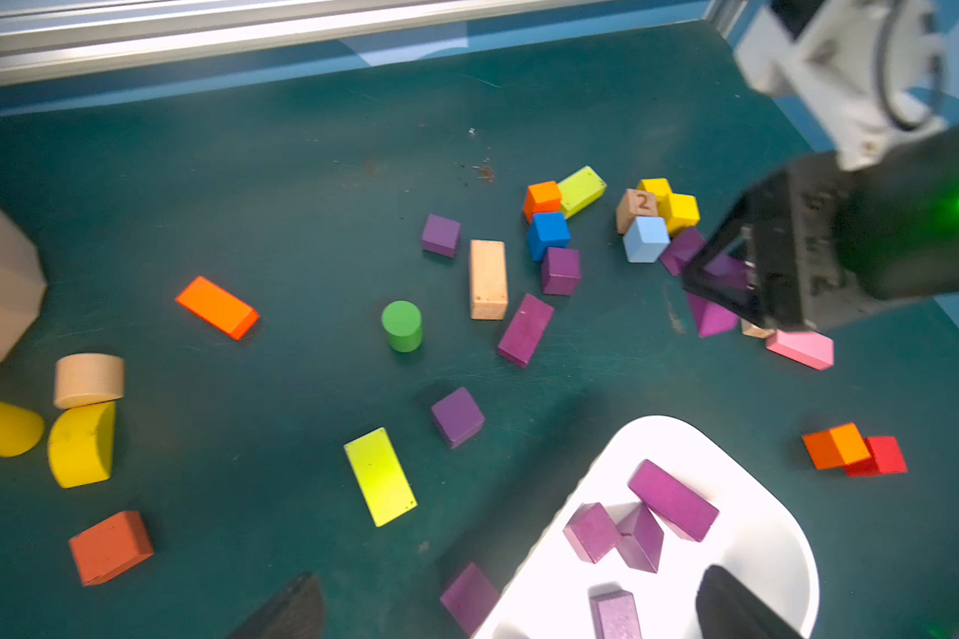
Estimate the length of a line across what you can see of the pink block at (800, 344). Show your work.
Real size ≈ 6.3 cm
Edge pixels: (774, 334), (833, 357)
Apparent size = √((833 - 774)² + (357 - 334)²) = 63 px
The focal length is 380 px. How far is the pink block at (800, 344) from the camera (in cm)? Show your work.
Distance = focal length · real size / apparent size = 380 · 6.3 / 63 = 38.0 cm
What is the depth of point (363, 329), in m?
0.32
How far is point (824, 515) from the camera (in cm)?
33.3
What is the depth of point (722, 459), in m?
0.26
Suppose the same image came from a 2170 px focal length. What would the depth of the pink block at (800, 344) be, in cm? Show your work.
Distance = focal length · real size / apparent size = 2170 · 6.3 / 63 = 217.0 cm
